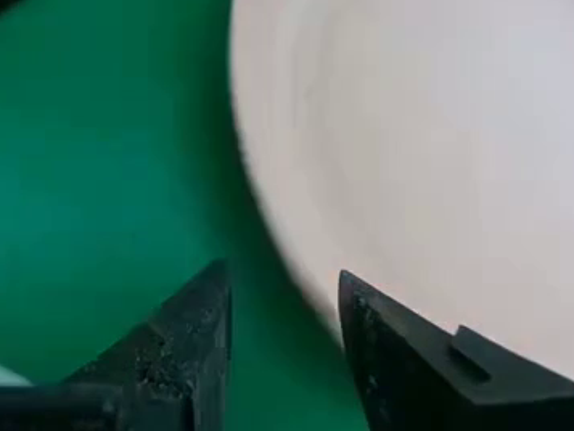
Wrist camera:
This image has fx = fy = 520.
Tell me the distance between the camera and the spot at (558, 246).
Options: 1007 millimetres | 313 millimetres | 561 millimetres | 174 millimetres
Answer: 174 millimetres
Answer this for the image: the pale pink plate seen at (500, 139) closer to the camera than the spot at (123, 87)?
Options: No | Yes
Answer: No
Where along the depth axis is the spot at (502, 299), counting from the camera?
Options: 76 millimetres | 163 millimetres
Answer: 163 millimetres
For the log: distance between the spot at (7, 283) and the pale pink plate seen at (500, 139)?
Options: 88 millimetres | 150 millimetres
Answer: 150 millimetres
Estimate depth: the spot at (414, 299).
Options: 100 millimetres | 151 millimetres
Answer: 151 millimetres
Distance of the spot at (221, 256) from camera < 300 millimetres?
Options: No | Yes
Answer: Yes
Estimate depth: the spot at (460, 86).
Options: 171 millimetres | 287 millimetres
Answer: 171 millimetres
